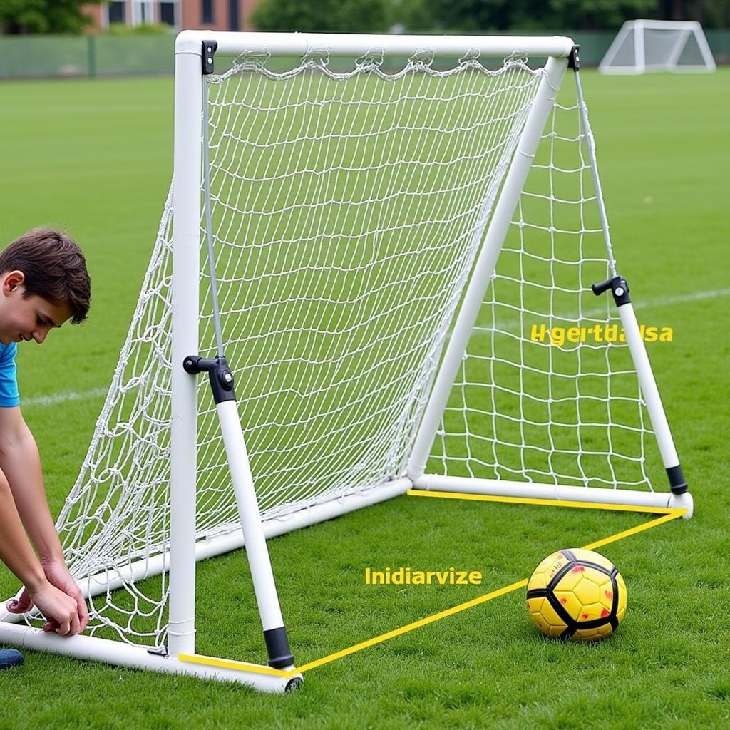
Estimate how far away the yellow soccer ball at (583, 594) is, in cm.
396.1
